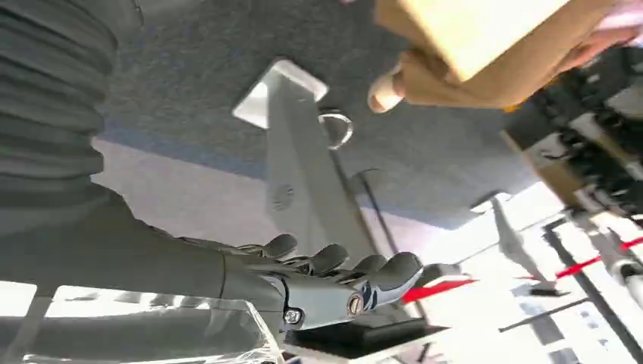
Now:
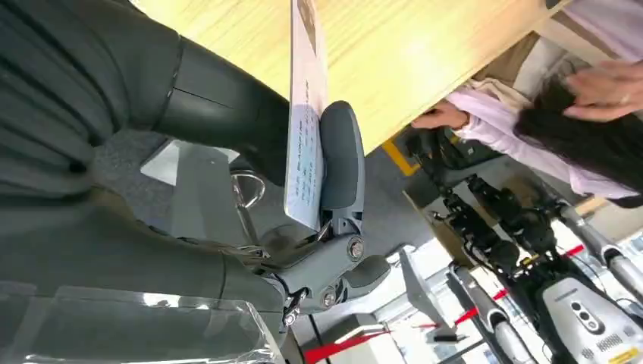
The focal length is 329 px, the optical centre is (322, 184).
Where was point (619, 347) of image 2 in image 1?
out of view
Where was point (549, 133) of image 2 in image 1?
out of view
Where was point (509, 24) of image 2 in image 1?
out of view
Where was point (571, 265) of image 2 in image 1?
out of view
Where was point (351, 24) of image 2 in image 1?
out of view
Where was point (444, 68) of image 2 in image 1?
out of view
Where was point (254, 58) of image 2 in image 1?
out of view
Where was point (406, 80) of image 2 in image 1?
out of view
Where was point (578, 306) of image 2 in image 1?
out of view
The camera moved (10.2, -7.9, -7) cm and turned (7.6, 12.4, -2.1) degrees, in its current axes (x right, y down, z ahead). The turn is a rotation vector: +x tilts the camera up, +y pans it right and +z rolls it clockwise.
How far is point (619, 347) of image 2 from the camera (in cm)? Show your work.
Match in image 1: out of view, so can't triangulate
Estimated depth ≈ 123.2 cm
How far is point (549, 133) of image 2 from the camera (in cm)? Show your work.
Match in image 1: out of view, so can't triangulate
Estimated depth ≈ 74.0 cm
